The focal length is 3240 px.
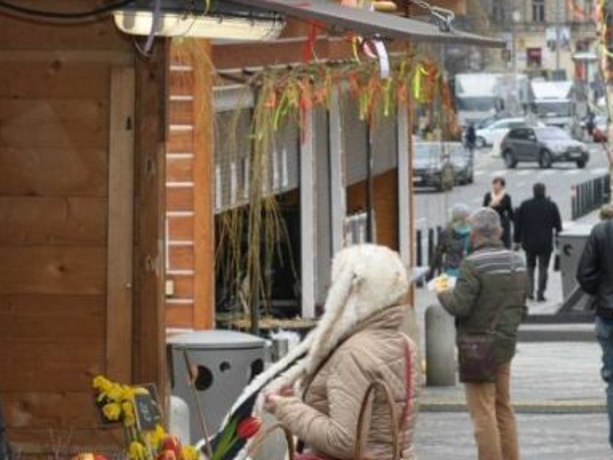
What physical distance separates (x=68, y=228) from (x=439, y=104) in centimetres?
1347

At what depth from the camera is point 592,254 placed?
18157mm

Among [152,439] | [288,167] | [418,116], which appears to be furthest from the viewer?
[418,116]

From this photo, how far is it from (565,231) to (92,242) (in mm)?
26040

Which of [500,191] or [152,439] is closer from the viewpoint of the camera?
[152,439]

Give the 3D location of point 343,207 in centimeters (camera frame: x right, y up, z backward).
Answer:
(25, 15, -2179)

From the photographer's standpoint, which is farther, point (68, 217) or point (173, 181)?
point (173, 181)

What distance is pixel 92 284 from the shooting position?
1023 centimetres

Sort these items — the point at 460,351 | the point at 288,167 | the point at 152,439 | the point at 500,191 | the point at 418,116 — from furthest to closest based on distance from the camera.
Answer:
the point at 500,191
the point at 418,116
the point at 288,167
the point at 460,351
the point at 152,439

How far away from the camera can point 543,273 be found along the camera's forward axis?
3827cm

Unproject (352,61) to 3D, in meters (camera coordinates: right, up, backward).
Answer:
(0.29, 1.05, -20.21)

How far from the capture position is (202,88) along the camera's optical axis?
17.5m

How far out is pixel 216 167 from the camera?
1801 centimetres

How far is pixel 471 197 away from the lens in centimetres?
6602

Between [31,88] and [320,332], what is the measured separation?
4.08 feet

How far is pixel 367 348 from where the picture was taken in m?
10.4

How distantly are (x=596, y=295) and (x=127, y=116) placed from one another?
8.39 meters

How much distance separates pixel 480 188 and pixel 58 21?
206ft

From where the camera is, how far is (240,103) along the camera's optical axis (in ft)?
60.6

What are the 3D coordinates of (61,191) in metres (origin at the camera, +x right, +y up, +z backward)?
(-0.77, 0.12, -10.22)

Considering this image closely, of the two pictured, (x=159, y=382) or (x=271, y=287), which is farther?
(x=271, y=287)

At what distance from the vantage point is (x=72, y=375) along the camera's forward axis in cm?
1033

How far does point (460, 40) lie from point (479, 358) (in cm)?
740
